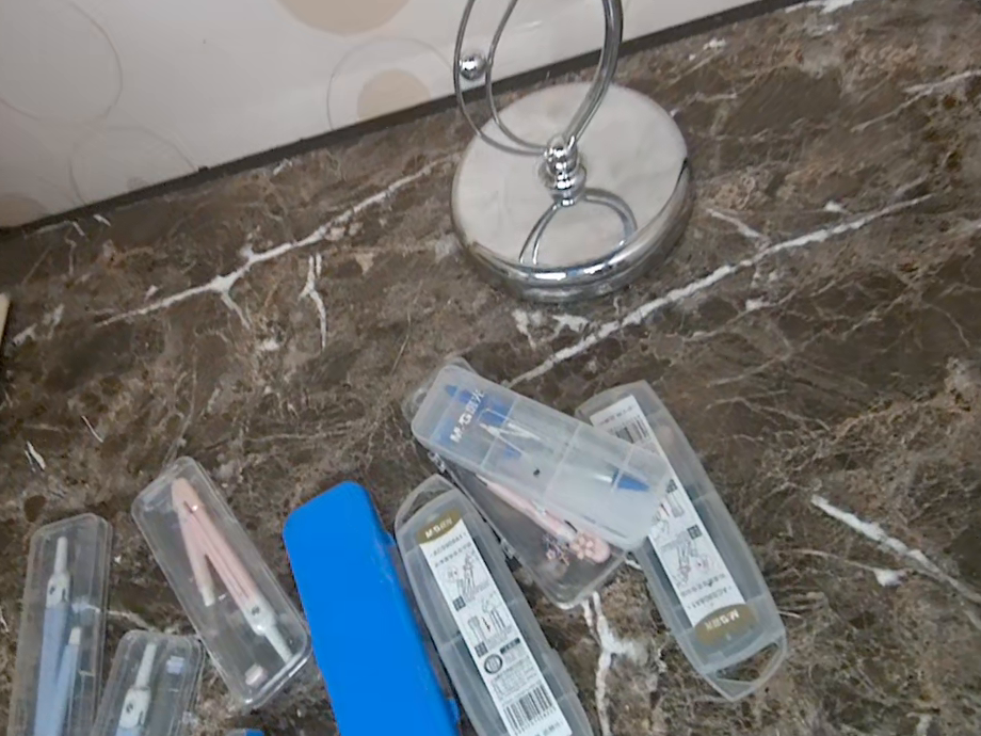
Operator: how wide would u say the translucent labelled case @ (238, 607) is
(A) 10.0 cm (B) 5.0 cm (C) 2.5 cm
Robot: B
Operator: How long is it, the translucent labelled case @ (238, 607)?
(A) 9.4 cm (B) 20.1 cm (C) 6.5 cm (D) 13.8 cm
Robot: D
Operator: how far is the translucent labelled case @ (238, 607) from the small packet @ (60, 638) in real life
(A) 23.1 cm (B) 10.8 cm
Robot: B
